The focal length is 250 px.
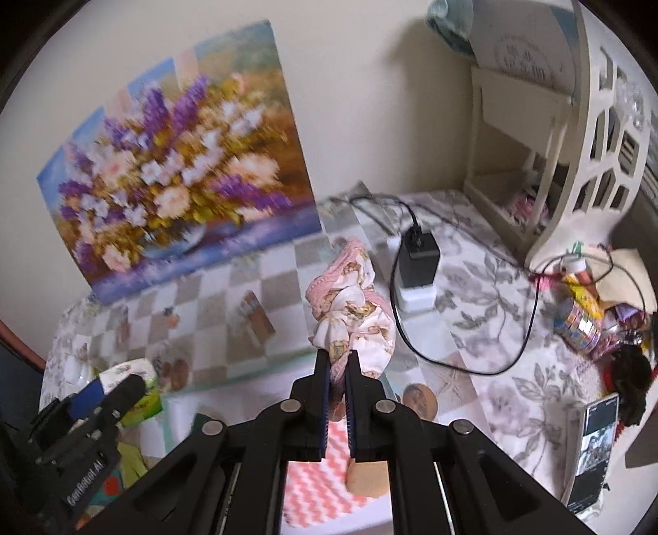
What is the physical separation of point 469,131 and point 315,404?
58.8cm

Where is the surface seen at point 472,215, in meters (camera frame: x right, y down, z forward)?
(0.273, -0.146, 0.427)

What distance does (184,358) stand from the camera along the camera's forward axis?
338mm

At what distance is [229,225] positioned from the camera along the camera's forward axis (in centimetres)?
41.3

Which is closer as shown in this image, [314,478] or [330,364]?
[330,364]

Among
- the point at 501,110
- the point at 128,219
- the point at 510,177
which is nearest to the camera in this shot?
the point at 501,110

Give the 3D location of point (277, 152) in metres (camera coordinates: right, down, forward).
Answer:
(-0.088, -0.216, 0.349)

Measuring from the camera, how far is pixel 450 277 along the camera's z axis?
1.159 feet

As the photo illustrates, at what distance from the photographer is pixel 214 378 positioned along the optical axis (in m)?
0.313

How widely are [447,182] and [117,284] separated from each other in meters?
0.805

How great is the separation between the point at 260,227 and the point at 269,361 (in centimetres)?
23.5

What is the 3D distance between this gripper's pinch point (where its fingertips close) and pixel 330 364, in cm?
1.4

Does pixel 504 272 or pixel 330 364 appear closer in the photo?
pixel 330 364

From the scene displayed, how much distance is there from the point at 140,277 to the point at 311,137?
0.458m

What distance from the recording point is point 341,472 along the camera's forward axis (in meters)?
0.209

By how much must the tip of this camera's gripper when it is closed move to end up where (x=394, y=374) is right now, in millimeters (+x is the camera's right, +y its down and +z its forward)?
(72, 64, 156)

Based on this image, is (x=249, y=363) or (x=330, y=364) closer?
(x=330, y=364)

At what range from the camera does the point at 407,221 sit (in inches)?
17.29

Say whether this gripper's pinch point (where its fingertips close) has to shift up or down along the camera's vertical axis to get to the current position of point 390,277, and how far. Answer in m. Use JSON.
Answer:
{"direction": "up", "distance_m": 0.054}

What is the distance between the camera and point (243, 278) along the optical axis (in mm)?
413

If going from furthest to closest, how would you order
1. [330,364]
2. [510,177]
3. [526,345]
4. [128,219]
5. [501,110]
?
[510,177] → [128,219] → [501,110] → [526,345] → [330,364]

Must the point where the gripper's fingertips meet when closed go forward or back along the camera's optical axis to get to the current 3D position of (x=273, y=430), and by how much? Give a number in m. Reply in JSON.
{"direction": "back", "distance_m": 0.063}

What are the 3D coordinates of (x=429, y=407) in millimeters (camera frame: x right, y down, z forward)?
(110, 135, 254)

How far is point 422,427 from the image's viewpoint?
0.067 metres

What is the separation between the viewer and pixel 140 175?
313 millimetres

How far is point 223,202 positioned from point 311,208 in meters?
0.153

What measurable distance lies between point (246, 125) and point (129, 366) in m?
0.355
